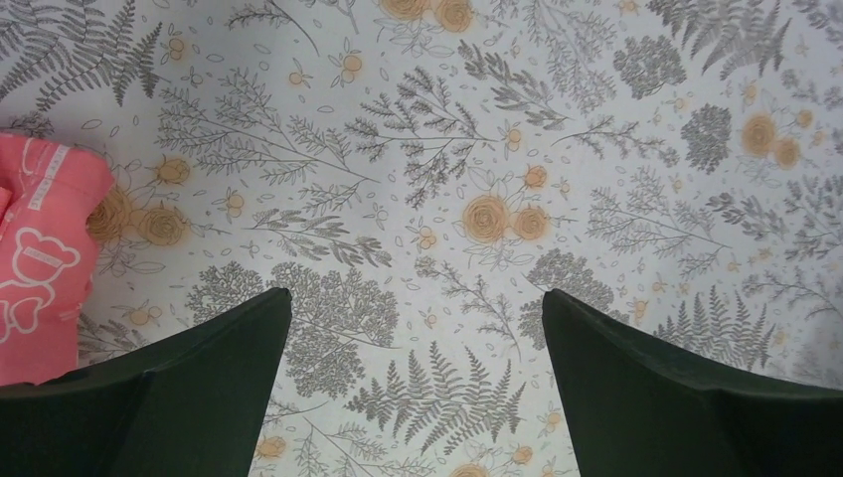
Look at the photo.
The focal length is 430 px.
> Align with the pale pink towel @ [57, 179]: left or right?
left
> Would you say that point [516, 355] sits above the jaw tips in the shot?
no
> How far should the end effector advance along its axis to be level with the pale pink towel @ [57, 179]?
about 94 mm
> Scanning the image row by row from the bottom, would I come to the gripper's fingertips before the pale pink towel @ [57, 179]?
yes
